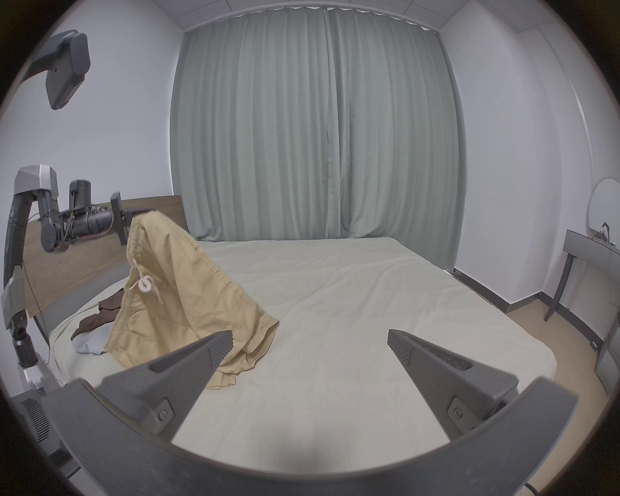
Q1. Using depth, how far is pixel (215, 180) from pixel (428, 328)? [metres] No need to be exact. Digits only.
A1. 1.74

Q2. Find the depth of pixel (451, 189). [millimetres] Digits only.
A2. 1226

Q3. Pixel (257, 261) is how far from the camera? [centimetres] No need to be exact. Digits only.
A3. 99

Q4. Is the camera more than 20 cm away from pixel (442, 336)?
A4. yes

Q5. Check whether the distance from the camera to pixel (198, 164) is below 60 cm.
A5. no

